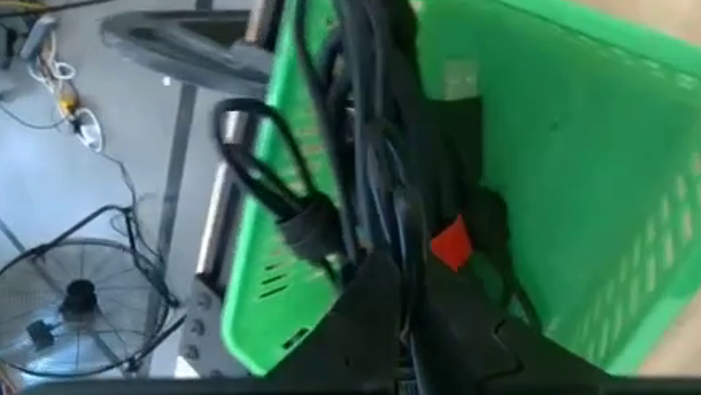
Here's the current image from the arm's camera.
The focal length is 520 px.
The distance from the camera to the basket seen at (597, 168) comes out to 0.15 m.
In this image, the spot at pixel (155, 89) is behind the connector seen at (308, 228) by roughly 1.53 m.
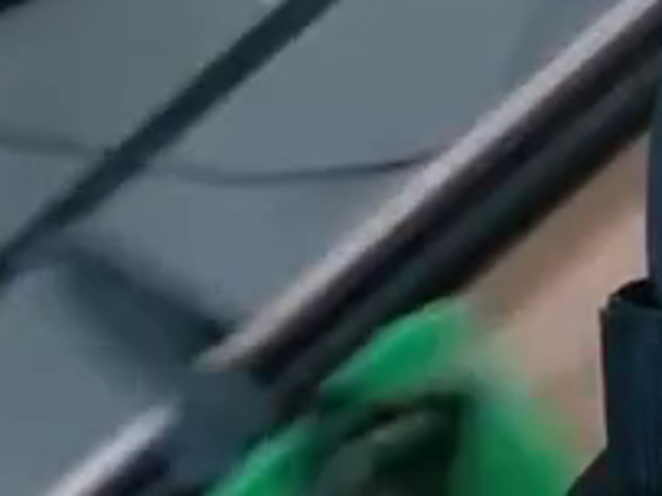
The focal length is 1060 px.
The distance from the camera to the spot at pixel (644, 487) comes out to 0.08 m.
In this image, the spot at pixel (533, 252) is behind the spot at pixel (435, 386) by roughly 0.06 m.
